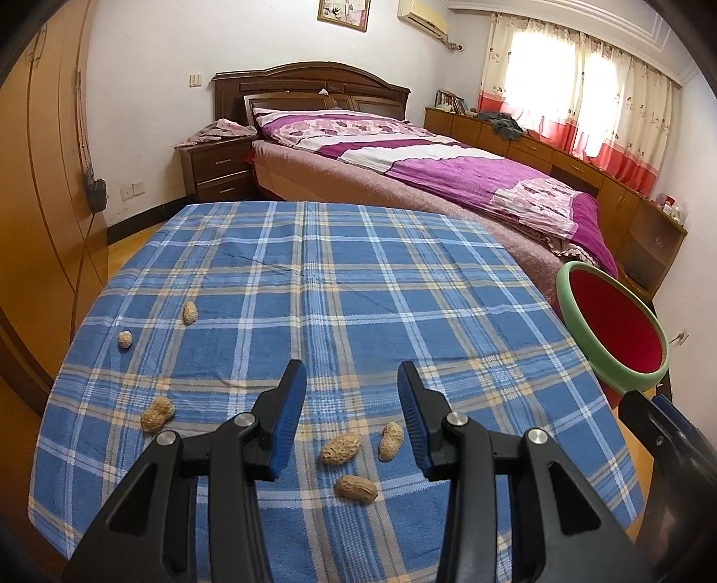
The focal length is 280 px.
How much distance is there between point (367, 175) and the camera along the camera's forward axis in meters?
1.01

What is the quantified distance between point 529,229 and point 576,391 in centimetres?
65.4

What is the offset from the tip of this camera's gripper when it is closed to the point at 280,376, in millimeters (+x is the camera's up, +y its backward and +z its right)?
(-27, -70, -57)

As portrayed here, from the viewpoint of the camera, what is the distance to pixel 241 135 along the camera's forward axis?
140.2 centimetres

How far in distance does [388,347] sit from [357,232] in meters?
0.21

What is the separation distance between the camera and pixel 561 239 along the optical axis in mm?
631

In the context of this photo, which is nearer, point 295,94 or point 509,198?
point 509,198

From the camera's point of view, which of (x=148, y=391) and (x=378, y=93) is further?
(x=378, y=93)

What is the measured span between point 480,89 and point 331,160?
2866mm

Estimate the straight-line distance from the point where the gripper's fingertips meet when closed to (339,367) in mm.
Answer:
86

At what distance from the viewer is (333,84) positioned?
1842 mm

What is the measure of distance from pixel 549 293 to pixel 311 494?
78.0cm

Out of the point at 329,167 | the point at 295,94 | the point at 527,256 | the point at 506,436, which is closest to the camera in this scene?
the point at 506,436

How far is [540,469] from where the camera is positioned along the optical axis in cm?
5.0

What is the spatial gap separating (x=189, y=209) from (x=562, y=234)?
0.93m

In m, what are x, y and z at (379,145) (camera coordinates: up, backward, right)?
(0.858, -1.390, 0.136)

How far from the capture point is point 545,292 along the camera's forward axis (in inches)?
25.63

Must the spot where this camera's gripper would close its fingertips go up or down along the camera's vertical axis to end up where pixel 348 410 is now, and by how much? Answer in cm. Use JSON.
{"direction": "down", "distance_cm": 4.6}

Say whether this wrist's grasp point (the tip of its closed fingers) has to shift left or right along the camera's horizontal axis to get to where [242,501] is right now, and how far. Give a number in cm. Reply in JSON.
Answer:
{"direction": "left", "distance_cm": 2.5}

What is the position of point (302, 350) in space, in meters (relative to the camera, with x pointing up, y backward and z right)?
(-0.044, -0.222, -0.043)

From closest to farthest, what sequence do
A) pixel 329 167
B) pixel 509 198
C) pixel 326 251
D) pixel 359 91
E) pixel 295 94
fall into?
pixel 326 251 < pixel 509 198 < pixel 329 167 < pixel 295 94 < pixel 359 91

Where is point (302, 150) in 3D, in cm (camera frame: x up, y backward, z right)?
(77.9, -130.5, -28.3)

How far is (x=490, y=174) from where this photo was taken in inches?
44.75

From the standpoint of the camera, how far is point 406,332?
0.823 feet

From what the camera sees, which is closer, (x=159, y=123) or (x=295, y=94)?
(x=159, y=123)

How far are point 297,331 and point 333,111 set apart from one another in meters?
2.21

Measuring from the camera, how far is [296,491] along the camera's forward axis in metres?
0.14
